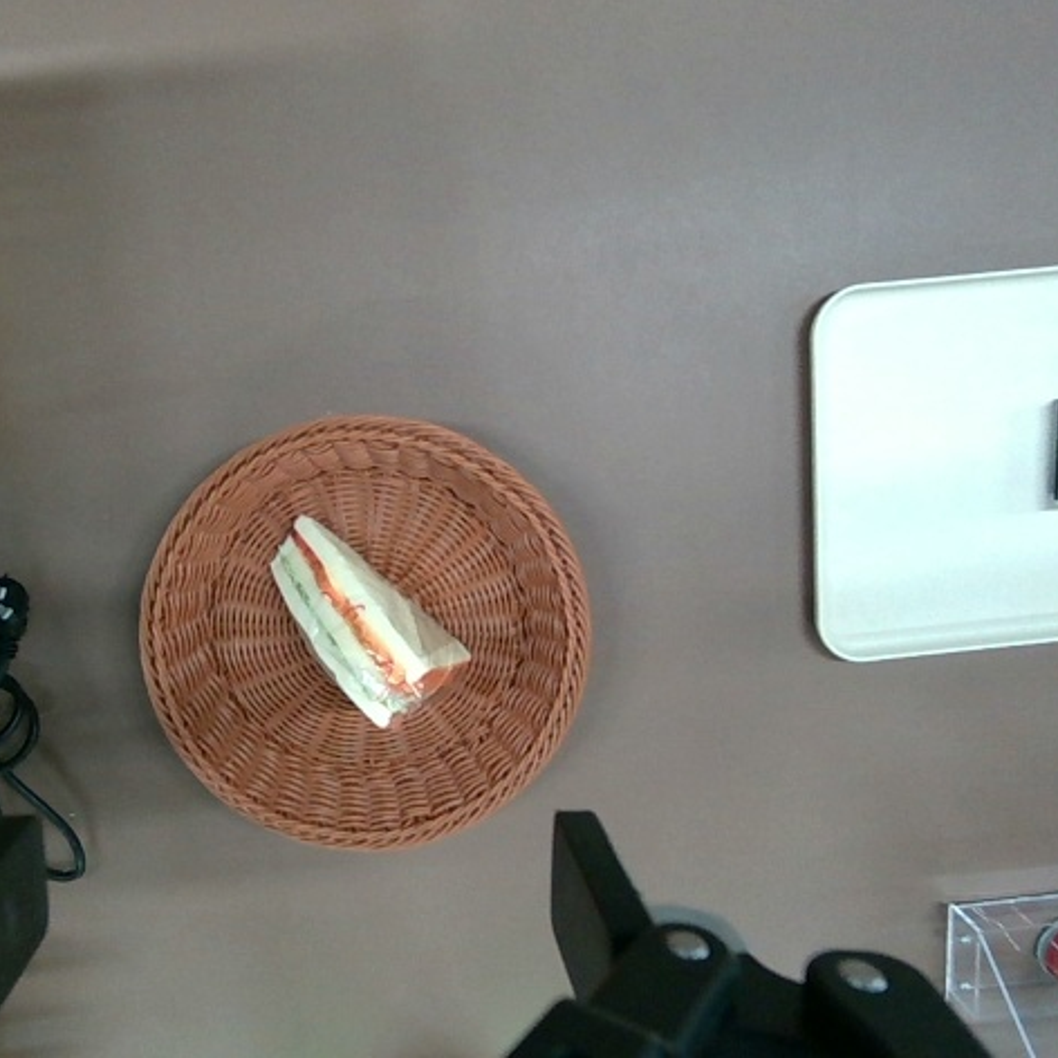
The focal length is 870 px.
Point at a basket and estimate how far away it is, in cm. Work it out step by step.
Location: (231, 745)
Edges: (140, 632), (590, 632)
Apparent size = 590 - 140 = 450 px
Actual size: about 29.4 cm
Distance = focal length * actual size / apparent size = 870 * 29.4 / 450 = 56.8 cm
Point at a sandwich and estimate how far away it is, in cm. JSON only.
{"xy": [366, 619], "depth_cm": 52.7}
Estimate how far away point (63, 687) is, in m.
0.62
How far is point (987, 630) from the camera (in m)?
0.63
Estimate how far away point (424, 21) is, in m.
0.56
